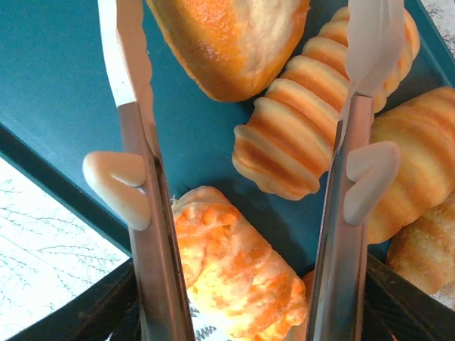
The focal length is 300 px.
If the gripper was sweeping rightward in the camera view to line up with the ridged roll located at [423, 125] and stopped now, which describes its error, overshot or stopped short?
stopped short
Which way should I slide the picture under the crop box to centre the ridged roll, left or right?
left
